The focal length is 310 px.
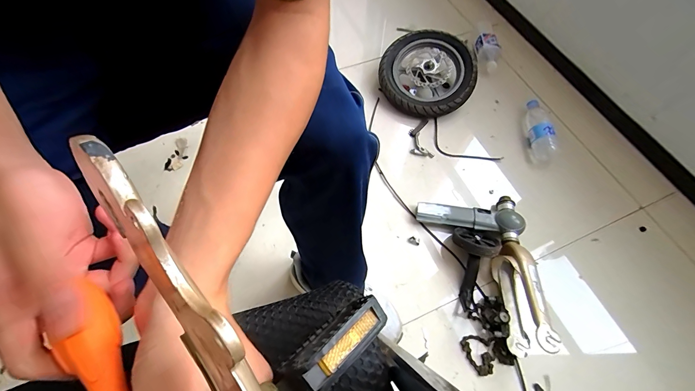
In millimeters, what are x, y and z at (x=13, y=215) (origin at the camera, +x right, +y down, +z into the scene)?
(-185, 11, 171)

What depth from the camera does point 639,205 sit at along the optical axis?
0.867 metres

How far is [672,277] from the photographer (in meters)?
0.836

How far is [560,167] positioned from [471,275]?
614mm

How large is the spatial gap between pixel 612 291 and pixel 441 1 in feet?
3.865

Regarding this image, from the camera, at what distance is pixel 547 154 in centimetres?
85.3

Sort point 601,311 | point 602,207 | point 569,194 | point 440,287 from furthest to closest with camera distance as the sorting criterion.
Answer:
point 601,311, point 569,194, point 602,207, point 440,287

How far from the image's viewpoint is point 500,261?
73.3cm

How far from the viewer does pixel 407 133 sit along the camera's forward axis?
909 mm

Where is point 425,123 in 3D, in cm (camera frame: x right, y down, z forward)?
(23.7, -21.9, 94.3)

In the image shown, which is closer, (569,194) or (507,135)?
(507,135)

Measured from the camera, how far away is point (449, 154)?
900mm

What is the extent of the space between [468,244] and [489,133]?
419 millimetres

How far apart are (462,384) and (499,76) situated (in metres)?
0.914

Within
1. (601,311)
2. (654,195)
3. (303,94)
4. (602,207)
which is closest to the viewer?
(303,94)

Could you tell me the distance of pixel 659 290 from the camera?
2.869 ft

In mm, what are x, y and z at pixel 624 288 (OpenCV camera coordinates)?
(862, 290, 963)

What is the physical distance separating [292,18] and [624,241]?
116.5 centimetres

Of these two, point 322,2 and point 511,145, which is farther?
point 511,145

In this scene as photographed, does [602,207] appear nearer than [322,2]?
No

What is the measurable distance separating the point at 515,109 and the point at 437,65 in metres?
0.290

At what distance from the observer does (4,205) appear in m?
0.171

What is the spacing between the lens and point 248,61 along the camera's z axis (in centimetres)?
23.1
